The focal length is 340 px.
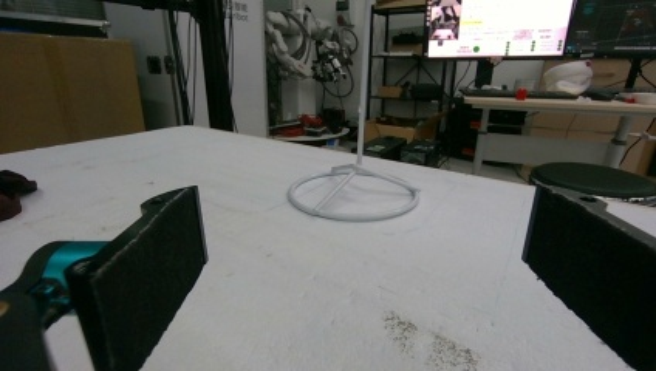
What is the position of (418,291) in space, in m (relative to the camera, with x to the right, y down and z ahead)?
(0.057, 0.067, 0.211)

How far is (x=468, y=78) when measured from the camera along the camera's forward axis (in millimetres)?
2987

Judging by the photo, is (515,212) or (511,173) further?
(511,173)

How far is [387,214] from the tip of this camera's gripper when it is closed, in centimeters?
20.4

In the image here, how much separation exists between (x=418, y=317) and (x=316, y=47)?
3496 mm

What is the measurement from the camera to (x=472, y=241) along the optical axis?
0.268 metres

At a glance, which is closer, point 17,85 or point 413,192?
point 413,192

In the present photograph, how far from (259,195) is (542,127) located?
2328mm

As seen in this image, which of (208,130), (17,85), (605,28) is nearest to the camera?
(208,130)

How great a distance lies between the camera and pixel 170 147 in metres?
0.550

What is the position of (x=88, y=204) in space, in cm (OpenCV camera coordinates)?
(-23.7, 2.0, 33.0)

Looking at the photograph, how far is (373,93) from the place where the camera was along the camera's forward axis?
11.275 feet

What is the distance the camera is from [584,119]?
2004 mm

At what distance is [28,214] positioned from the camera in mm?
310

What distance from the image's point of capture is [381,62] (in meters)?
3.401

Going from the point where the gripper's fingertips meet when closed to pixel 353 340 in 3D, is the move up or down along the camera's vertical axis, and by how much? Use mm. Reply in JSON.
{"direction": "down", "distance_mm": 74}

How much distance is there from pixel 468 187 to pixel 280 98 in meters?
3.216

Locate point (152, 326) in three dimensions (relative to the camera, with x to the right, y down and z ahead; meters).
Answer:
(-0.035, 0.028, 0.066)

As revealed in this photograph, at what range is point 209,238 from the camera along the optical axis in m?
0.270

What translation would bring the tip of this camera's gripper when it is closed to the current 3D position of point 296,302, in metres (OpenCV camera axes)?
(-0.028, 0.063, 0.088)

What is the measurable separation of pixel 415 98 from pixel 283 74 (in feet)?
4.060

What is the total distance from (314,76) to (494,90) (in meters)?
1.999

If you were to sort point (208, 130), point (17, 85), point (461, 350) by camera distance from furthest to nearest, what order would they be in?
1. point (17, 85)
2. point (208, 130)
3. point (461, 350)

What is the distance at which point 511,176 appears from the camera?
2261 millimetres

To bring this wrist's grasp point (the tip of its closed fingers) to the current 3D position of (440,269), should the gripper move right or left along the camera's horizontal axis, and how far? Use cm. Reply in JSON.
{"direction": "right", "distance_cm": 6.9}

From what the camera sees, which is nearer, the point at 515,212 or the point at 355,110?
the point at 515,212
